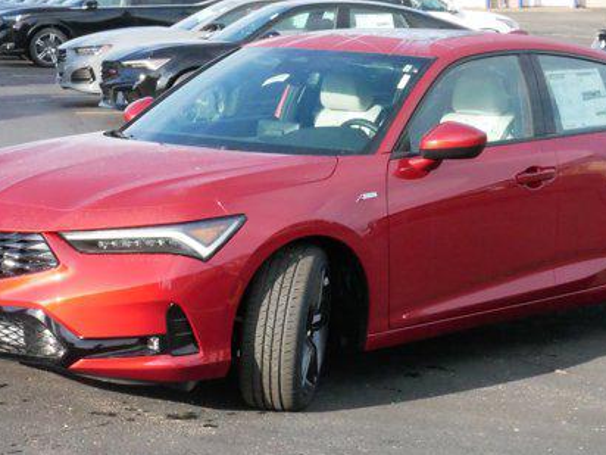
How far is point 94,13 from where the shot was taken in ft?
92.1

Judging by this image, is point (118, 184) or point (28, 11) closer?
point (118, 184)

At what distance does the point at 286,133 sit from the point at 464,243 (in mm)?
932

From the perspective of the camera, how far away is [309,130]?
6.82m

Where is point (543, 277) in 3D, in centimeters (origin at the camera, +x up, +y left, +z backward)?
(-24, -113, -725)

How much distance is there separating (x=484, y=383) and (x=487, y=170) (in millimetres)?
957

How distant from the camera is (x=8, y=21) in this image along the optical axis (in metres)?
29.0

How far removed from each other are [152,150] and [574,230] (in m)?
2.08

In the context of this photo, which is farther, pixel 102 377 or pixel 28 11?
pixel 28 11

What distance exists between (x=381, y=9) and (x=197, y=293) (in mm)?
14698

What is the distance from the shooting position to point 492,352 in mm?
7471

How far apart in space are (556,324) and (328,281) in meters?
2.12

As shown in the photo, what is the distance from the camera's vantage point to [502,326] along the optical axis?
26.6 ft

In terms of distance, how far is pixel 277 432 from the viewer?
6016 millimetres

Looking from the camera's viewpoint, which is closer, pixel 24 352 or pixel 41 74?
pixel 24 352

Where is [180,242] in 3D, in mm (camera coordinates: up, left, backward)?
(-56, 471, -5902)

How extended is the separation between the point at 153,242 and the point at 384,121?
1.38m

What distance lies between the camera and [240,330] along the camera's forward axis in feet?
20.1

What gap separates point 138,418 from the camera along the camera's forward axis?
6139 mm

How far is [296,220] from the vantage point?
6.13 metres

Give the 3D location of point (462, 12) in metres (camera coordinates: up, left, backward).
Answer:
(3.98, -2.96, -28.44)
